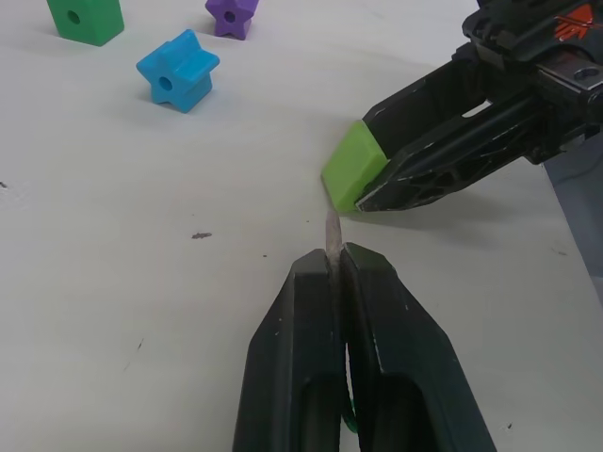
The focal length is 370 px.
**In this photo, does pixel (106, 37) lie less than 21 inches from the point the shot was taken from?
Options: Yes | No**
Yes

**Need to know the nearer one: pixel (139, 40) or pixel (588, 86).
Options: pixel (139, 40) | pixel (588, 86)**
pixel (588, 86)

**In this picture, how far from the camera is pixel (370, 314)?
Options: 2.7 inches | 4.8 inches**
2.7 inches

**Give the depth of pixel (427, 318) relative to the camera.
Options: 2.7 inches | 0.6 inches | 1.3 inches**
2.7 inches

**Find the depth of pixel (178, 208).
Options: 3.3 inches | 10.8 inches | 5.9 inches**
5.9 inches

